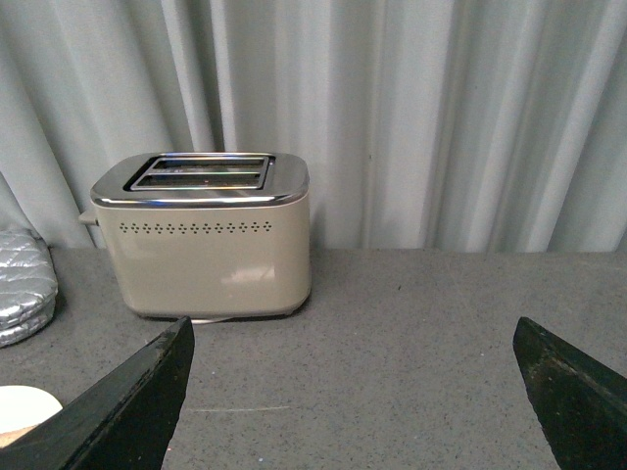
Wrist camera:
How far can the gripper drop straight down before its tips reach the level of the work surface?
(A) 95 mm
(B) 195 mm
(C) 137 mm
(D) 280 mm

D

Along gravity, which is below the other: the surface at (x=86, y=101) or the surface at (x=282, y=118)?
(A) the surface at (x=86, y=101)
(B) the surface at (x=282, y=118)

B

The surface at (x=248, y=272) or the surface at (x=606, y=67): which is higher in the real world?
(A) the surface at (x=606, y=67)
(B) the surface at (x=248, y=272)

A

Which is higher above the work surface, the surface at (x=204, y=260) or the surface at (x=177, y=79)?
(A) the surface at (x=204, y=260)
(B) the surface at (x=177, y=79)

B

